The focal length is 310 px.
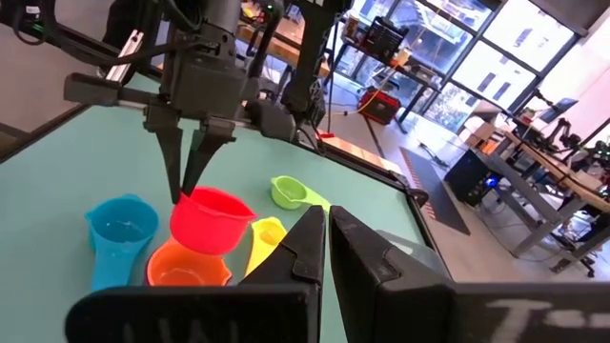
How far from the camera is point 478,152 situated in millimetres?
3639

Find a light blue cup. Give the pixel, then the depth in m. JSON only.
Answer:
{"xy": [122, 227], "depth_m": 0.381}

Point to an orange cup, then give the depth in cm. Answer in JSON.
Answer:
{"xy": [186, 267], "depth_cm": 35.3}

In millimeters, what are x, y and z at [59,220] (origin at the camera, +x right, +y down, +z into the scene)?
(-287, 60, 361)

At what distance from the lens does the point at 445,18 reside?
4.126 metres

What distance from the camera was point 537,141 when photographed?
11.105 ft

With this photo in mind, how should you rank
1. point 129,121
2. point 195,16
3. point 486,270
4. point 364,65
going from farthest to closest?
point 364,65 > point 486,270 > point 129,121 > point 195,16

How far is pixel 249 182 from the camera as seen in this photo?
0.585 meters

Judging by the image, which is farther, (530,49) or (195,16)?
(530,49)

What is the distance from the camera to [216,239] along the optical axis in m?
0.283

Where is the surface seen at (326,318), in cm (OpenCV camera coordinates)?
(3.4, 20.7, 42.9)

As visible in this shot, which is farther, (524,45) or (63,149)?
(524,45)

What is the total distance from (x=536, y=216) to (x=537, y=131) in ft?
3.139

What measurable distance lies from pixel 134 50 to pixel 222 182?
1.146ft

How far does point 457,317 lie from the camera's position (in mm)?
35

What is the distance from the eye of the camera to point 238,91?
24.6 cm

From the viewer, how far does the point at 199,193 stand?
30.7 centimetres

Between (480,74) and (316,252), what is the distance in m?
5.290

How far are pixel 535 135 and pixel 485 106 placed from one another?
1.250 meters
